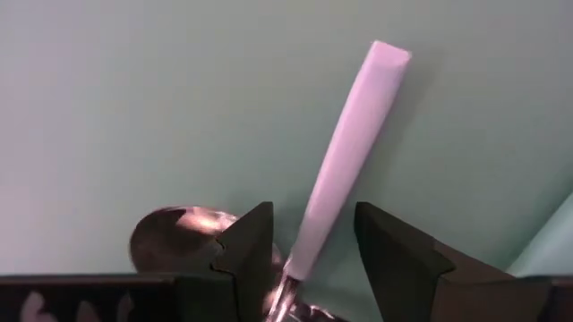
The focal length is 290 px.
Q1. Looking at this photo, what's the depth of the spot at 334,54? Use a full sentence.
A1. The distance from the camera to the spot at 334,54 is 116mm.

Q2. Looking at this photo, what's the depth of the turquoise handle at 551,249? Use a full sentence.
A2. The distance from the camera to the turquoise handle at 551,249 is 105mm.

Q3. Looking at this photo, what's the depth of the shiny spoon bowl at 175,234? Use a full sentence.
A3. The distance from the camera to the shiny spoon bowl at 175,234 is 119mm.

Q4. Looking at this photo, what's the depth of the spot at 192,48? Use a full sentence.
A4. The distance from the camera to the spot at 192,48 is 120mm.

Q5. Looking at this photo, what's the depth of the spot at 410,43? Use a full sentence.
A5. The distance from the camera to the spot at 410,43 is 113mm.

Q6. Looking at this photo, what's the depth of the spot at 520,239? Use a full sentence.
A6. The distance from the camera to the spot at 520,239 is 110mm.

